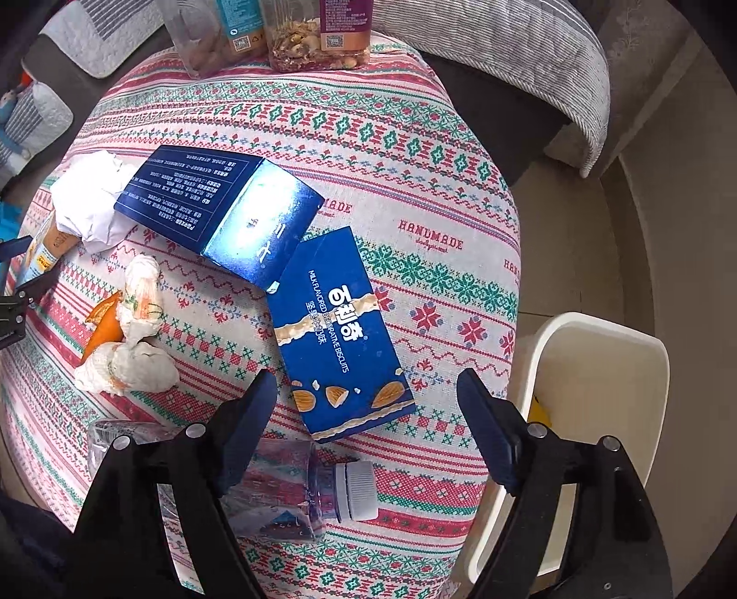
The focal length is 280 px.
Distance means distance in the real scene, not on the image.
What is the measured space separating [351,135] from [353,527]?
0.847 feet

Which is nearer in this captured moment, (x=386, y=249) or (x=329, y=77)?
(x=386, y=249)

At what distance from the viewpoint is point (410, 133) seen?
18.0cm

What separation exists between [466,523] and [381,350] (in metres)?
0.134

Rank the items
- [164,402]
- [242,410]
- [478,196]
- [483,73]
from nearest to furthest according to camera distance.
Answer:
[242,410] → [164,402] → [478,196] → [483,73]

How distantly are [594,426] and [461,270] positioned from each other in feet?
0.987

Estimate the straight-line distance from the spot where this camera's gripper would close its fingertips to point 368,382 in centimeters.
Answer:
0.3

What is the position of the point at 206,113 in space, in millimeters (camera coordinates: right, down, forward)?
(-135, -157, 170)

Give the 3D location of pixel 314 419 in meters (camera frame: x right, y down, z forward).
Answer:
(-0.026, 0.057, 0.128)

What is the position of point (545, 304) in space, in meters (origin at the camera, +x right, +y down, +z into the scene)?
(0.321, 0.007, 0.444)

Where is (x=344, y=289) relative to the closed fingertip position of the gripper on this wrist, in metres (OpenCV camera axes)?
(-0.013, -0.042, 0.011)

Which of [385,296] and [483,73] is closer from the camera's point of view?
[385,296]

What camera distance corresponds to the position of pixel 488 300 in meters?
0.159

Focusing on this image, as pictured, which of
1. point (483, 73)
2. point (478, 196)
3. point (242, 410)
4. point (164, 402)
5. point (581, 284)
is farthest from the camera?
point (581, 284)

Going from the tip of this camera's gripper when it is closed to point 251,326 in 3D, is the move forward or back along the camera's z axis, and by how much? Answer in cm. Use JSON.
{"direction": "forward", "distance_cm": 2.3}

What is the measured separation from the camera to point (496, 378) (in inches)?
5.96

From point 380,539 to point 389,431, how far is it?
7.7 centimetres

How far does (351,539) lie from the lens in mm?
129

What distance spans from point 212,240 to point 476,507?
0.212 m

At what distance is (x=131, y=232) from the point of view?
0.158m

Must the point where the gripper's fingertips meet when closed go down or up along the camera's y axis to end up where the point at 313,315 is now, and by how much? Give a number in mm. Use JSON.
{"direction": "up", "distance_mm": 29}

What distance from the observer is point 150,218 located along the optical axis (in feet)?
0.376

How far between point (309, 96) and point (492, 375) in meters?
0.241

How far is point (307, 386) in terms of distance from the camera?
0.429 ft

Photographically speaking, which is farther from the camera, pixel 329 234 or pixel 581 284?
pixel 581 284

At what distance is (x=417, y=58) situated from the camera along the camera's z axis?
0.664ft

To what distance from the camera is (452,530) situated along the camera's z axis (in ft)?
0.431
